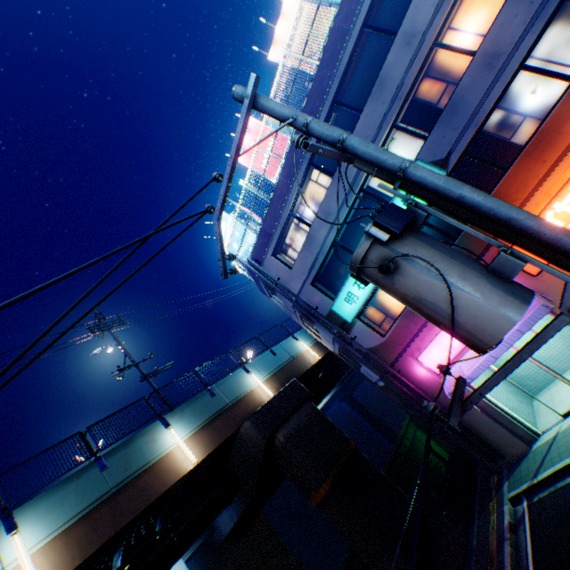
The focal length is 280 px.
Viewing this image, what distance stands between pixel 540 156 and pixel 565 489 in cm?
1057

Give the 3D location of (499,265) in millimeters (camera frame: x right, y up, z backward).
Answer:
(2052, 183, -2730)

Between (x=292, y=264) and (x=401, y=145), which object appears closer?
(x=401, y=145)

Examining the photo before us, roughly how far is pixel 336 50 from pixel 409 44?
122 inches

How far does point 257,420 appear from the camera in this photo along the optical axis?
43.5ft

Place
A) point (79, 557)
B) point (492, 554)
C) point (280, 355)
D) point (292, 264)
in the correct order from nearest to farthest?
point (79, 557) < point (492, 554) < point (292, 264) < point (280, 355)

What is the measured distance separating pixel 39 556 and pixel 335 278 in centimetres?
1458

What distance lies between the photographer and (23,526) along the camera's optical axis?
853 cm

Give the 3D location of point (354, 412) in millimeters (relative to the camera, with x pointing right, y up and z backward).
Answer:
(13926, -25785, -57500)

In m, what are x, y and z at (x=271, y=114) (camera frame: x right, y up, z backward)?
(-0.19, 2.29, -3.82)

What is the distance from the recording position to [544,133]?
9.07 m

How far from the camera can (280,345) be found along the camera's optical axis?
19.2 metres

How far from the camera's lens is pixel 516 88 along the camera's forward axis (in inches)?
381

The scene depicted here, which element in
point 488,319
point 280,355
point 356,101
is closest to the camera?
point 488,319

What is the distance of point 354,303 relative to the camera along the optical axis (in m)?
14.1

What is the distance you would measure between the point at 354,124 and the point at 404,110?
2159mm

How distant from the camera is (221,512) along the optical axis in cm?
1515

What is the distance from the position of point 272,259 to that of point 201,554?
1877cm

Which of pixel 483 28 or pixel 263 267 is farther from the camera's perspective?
pixel 263 267

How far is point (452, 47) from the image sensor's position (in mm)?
10016

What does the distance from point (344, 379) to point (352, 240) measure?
21998 mm

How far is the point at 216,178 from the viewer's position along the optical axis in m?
4.48

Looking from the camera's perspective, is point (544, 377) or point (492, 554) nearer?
point (492, 554)
